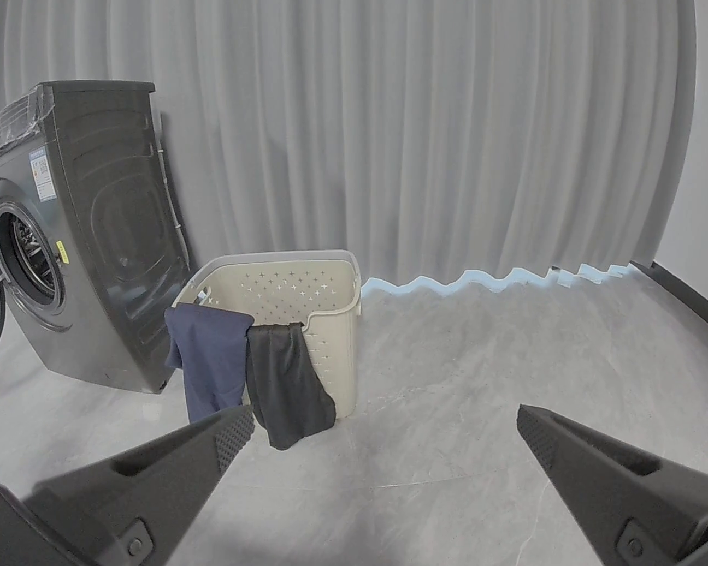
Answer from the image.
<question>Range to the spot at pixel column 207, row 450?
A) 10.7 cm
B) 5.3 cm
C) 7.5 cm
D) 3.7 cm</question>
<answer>C) 7.5 cm</answer>
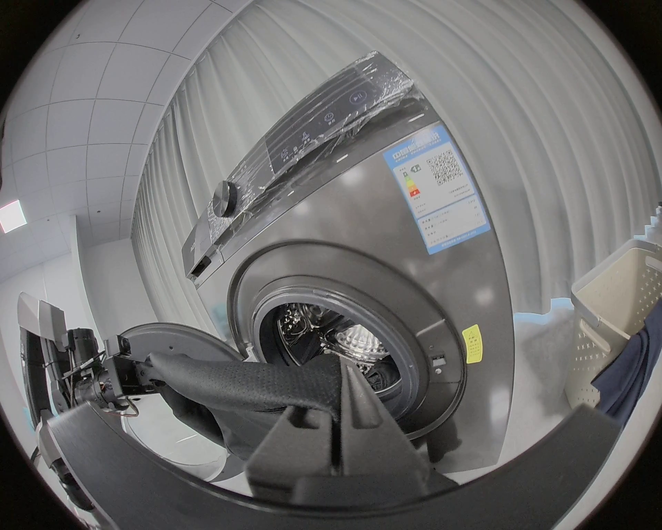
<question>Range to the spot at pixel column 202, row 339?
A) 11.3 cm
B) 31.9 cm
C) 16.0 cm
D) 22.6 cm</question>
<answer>B) 31.9 cm</answer>
